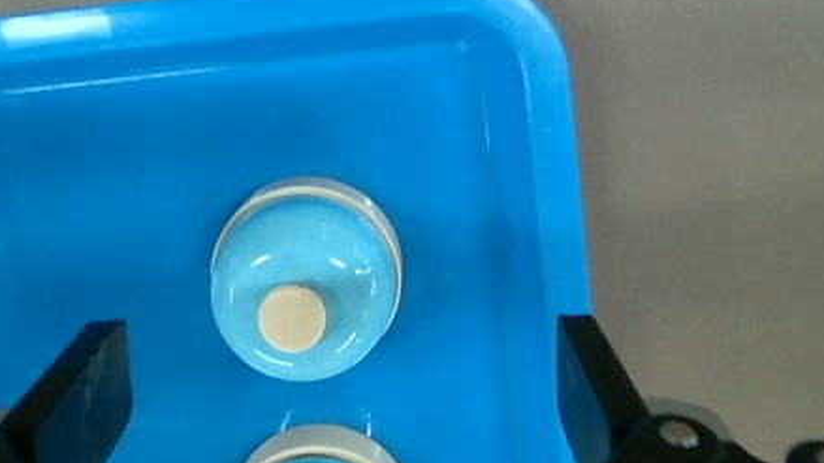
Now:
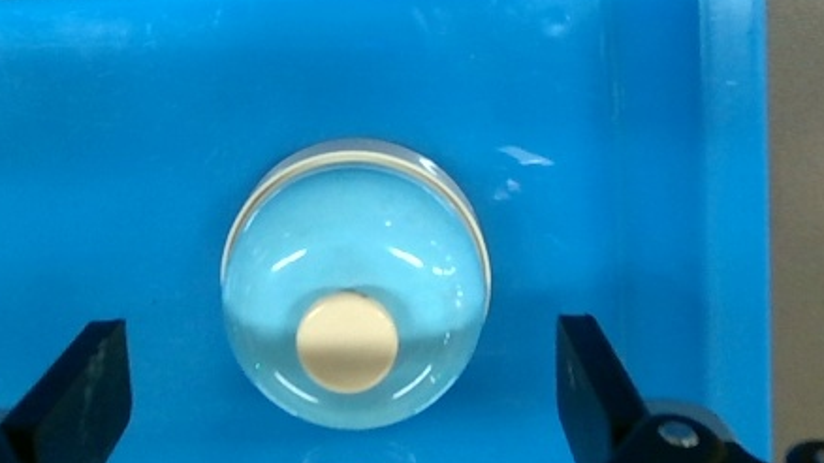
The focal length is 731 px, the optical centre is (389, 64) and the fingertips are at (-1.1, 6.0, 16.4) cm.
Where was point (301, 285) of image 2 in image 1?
[262, 281]
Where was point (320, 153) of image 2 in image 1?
[277, 188]
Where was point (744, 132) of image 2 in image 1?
[560, 160]
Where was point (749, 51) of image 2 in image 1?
[560, 108]
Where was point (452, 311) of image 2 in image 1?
[367, 297]
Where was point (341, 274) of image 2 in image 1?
[288, 272]
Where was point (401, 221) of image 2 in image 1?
[329, 234]
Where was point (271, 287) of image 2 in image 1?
[242, 283]
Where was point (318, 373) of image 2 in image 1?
[275, 341]
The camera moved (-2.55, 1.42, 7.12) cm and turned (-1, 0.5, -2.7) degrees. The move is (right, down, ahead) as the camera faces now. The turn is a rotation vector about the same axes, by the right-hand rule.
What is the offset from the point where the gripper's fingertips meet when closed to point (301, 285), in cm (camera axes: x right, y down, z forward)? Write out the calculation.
In image 1: (262, 281)
Lens distortion: small
Without the rotation = (262, 281) rotated by (1, -0.5, 2.7) degrees = (246, 261)
Shift in x = 246 - 301 = -55 px
Pixels from centre = 246 - 389 = -143 px
Depth = (focal length * move right - pixels from centre * move ahead) / shift = (731 * (-2.55) - (-143) * 7.12) / (-55) = (-1864.05 - (-1018.16)) / (-55) = -845.89 / (-55) = 15.4 cm
Right of the camera = (x - centre x) * depth / focal length = (301 - 389) * 15.4 / 731 = -1.9 cm
Down from the camera = (y - centre y) * depth / focal length = (285 - 64) * 15.4 / 731 = 4.7 cm
From the fingertips = (right, down, depth) - fingertips = (-1.9, 4.7, 15.4) - (-1.1, 6.0, 16.4) = (-0.8, -1.3, -1.0) cm
Between the fingers? maybe
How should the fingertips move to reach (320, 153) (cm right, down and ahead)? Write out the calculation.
In image 1: (277, 188)
Lens distortion: small
Without the rotation = (277, 188) rotated by (1, -0.5, 2.7) degrees = (265, 170)
Shift in x = 265 - 320 = -55 px
Pixels from centre = 265 - 389 = -124 px
Depth = (focal length * move right - pixels from centre * move ahead) / shift = (731 * (-2.55) - (-124) * 7.12) / (-55) = (-1864.05 - (-882.88)) / (-55) = -981.17 / (-55) = 17.8 cm
Right of the camera = (x - centre x) * depth / focal length = (320 - 389) * 17.8 / 731 = -1.7 cm
Down from the camera = (y - centre y) * depth / focal length = (153 - 64) * 17.8 / 731 = 2.2 cm
From the fingertips = (right, down, depth) - fingertips = (-1.7, 2.2, 17.8) - (-1.1, 6.0, 16.4) = (-0.6, -3.8, 1.4) cm
Between the fingers? no
